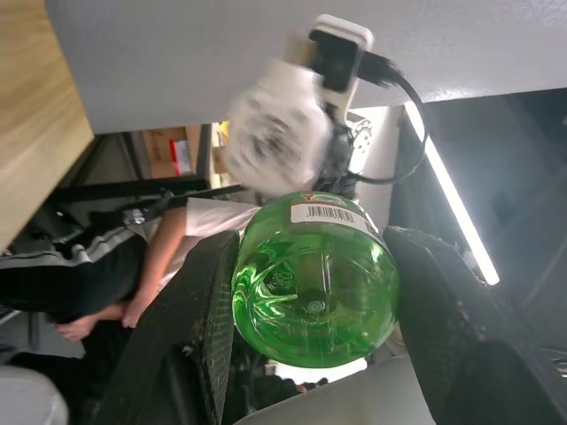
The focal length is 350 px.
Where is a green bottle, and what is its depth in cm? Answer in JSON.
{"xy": [315, 282], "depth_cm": 8.6}
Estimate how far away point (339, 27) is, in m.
0.231
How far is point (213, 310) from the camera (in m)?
0.067
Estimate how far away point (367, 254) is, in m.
0.081
